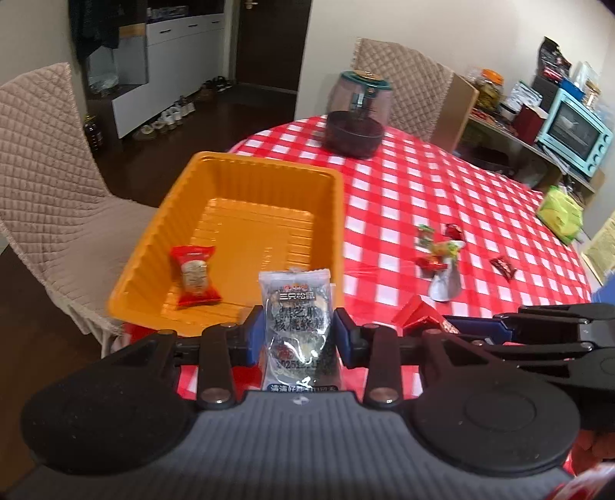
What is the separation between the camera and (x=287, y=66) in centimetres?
264.8

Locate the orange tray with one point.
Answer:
(338, 200)

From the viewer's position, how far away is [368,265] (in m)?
0.377

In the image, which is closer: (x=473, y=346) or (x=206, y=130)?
(x=473, y=346)

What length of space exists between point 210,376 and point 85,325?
88.9cm

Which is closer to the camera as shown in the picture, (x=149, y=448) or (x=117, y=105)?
(x=149, y=448)

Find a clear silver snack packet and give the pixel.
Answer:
[296,308]

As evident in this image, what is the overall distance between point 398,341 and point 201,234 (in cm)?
33.4

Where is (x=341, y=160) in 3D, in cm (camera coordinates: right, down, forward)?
(8.2, -16.2, 54.6)

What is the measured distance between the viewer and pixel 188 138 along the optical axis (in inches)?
77.81

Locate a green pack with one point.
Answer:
(559, 214)

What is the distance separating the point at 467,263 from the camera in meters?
0.406

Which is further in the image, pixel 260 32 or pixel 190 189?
pixel 260 32

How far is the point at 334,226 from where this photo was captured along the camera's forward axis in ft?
1.064

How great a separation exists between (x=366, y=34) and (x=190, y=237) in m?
1.329

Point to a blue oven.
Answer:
(575, 133)

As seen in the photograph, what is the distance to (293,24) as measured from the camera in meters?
2.316

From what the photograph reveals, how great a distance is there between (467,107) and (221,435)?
47.76 inches

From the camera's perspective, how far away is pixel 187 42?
1.948 metres

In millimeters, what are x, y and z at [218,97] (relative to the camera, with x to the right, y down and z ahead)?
(-850, -1512, 2615)

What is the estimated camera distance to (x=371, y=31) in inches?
42.32

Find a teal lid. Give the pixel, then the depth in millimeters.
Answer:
[376, 82], 463 millimeters
